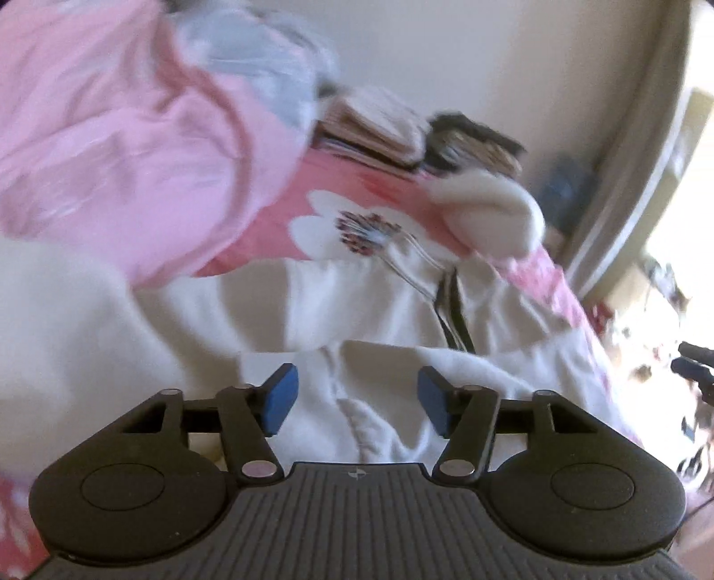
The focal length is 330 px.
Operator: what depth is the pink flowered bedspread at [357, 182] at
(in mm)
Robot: 594
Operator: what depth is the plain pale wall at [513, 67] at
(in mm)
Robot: 1242
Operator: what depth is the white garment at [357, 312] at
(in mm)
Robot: 330
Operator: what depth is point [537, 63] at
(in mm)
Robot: 1198
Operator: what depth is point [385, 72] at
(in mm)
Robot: 1344
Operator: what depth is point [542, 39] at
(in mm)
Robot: 1110
